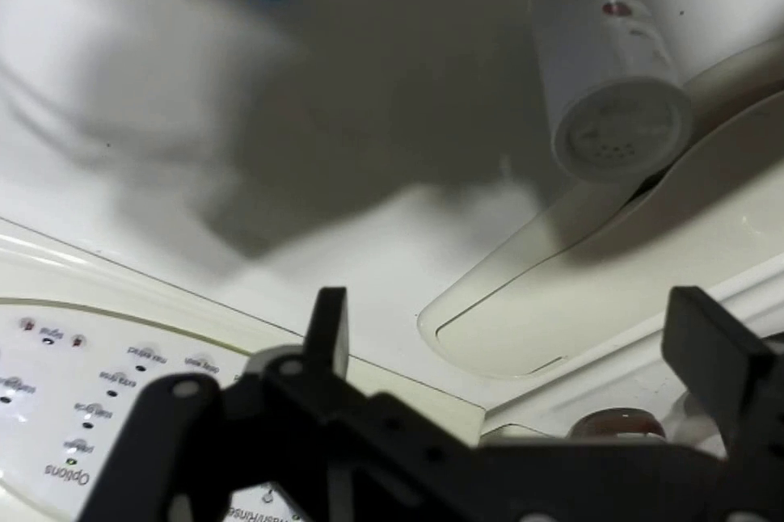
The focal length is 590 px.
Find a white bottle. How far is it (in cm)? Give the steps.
Pixel: (600, 45)
Opposite edges: (539, 73), (668, 52)
Size in the image = √((668 - 539)² + (73 - 52)²) = 131 px
Physical size ≈ 4.0 cm
Distance from the camera = focal length · physical size / size in the image = 590 · 4.0 / 131 = 18.0 cm
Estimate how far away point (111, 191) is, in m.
0.336
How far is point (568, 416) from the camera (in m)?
0.519
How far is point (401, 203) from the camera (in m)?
0.332
